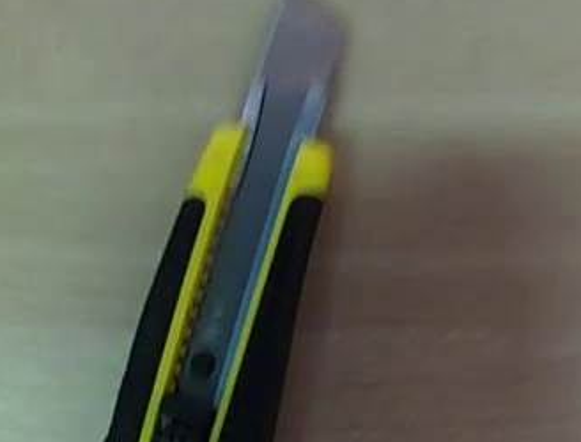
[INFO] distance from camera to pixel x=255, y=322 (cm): 16.1
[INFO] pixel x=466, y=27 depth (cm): 18.5
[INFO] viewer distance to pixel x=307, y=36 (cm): 18.8
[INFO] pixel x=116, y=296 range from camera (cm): 17.9
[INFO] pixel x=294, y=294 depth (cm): 16.5
